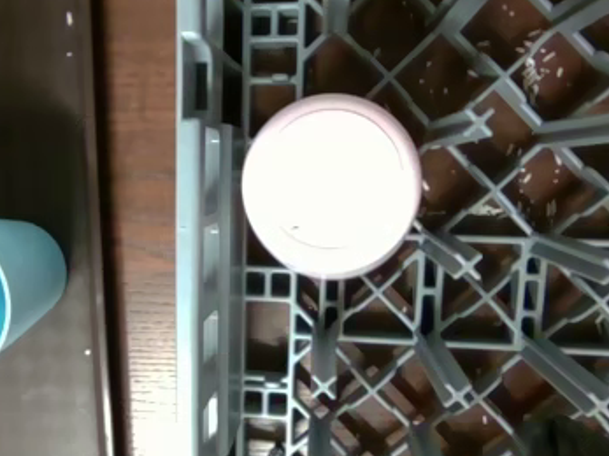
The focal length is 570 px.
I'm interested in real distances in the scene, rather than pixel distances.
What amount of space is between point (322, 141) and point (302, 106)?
0.041 ft

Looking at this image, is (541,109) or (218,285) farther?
(541,109)

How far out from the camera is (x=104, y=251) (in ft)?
1.051

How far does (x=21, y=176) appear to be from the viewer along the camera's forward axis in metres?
0.316

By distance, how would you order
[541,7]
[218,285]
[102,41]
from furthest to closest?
[102,41], [541,7], [218,285]

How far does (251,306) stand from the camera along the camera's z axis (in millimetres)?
314

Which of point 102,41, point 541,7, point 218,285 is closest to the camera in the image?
point 218,285

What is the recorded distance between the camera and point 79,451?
33.1 cm

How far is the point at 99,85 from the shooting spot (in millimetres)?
311

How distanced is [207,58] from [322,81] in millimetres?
85

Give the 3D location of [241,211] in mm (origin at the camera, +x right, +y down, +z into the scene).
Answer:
(-33, -8, 293)

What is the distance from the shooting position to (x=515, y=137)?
0.987 feet

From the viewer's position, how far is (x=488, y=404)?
0.998 feet

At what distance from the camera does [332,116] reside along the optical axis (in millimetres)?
181

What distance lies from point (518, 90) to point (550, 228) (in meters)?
0.071

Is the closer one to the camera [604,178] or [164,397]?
[604,178]

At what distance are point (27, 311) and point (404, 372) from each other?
0.660ft

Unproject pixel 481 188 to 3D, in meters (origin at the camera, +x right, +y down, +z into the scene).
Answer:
(0.088, -0.019, 0.299)

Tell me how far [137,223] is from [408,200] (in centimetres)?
18.7

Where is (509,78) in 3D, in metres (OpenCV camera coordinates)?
(0.093, -0.069, 0.278)

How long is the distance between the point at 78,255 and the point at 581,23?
0.910 ft

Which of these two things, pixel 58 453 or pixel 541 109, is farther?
pixel 58 453

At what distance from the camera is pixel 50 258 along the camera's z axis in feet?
0.969
